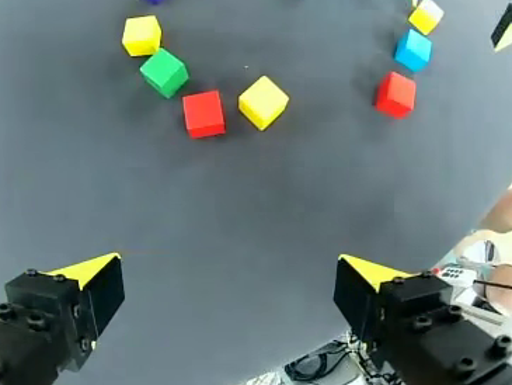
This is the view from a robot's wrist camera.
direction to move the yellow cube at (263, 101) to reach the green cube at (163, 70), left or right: left
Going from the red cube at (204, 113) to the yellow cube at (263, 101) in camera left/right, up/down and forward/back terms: 4.8 centimeters right, 0.9 centimeters up and 0.0 centimeters back.
